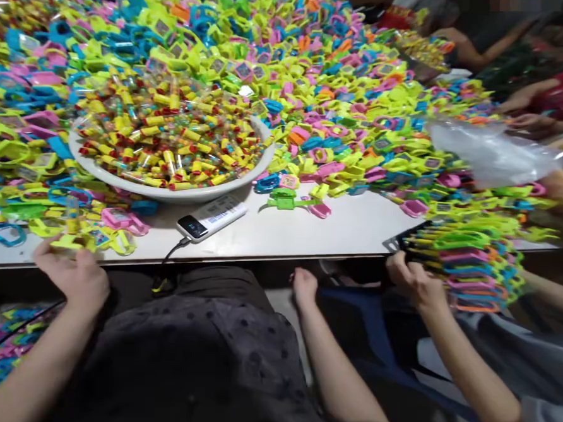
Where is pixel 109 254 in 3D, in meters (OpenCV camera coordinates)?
(-0.308, 0.107, 0.295)

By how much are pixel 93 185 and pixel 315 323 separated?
22.85 inches

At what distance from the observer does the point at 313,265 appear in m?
1.067

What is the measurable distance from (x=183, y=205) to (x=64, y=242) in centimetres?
20.5

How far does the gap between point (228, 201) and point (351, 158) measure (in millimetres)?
337

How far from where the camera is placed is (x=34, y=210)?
242mm

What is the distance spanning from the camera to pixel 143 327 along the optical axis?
0.912ft

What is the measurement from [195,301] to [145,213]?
0.251 meters

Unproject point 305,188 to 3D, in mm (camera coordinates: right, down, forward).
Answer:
(57, -80, 547)

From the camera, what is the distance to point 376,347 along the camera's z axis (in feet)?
2.314

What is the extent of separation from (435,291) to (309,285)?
0.226 meters

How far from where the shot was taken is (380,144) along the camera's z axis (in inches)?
22.33

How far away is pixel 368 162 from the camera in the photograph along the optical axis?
0.542 metres

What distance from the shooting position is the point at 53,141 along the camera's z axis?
246 mm

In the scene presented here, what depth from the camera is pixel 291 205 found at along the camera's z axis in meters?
0.482

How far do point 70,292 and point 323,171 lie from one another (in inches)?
22.55

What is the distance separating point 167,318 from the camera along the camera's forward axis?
0.309 meters

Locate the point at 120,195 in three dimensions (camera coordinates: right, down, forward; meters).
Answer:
(-0.317, -0.041, 0.326)
